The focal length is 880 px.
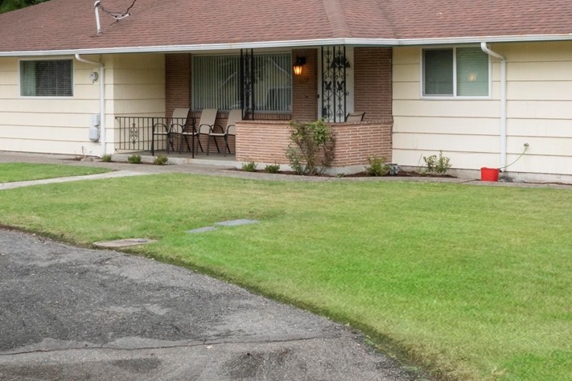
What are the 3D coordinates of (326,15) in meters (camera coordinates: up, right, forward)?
(3.36, 0.77, 16.63)

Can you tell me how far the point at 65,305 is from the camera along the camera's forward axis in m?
7.44

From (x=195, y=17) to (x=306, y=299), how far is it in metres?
13.0

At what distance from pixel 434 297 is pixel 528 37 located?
8.47 meters

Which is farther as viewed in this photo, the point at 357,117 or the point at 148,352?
the point at 357,117

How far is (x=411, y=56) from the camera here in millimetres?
16579

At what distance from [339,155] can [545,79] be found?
4.00m

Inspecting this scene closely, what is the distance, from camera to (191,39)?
58.3ft

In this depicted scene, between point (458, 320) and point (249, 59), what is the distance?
13.2m

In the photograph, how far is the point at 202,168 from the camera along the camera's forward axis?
17.7 metres

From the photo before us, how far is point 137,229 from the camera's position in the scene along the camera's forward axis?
34.7 feet

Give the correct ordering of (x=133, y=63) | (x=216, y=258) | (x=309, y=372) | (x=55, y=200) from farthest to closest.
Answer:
1. (x=133, y=63)
2. (x=55, y=200)
3. (x=216, y=258)
4. (x=309, y=372)

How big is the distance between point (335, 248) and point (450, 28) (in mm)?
7949

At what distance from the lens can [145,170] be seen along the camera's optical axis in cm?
1753

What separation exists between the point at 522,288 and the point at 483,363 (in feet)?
6.26

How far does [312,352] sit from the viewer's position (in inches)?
235

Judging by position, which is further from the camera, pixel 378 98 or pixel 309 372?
pixel 378 98

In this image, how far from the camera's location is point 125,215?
11574 mm

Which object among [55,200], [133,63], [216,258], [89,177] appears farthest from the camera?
[133,63]

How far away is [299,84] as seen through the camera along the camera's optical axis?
17.9 m

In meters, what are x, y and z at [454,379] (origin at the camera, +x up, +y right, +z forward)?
(-1.11, 1.00, 5.30)

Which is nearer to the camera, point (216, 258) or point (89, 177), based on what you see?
point (216, 258)

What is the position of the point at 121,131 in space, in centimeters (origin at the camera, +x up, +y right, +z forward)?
(135, -363, 1991)
